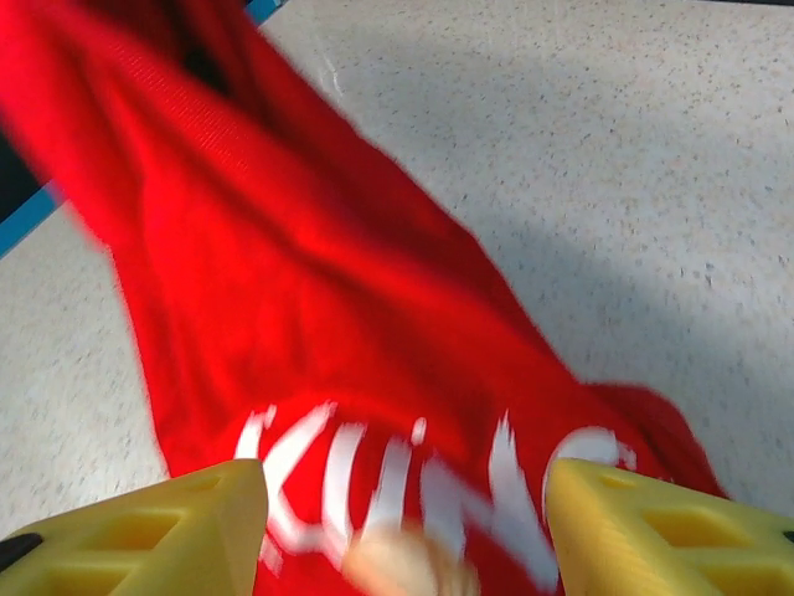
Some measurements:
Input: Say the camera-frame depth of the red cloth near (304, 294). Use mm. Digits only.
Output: 146
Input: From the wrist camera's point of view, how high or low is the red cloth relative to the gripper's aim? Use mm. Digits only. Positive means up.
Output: 10
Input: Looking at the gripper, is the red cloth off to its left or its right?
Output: left
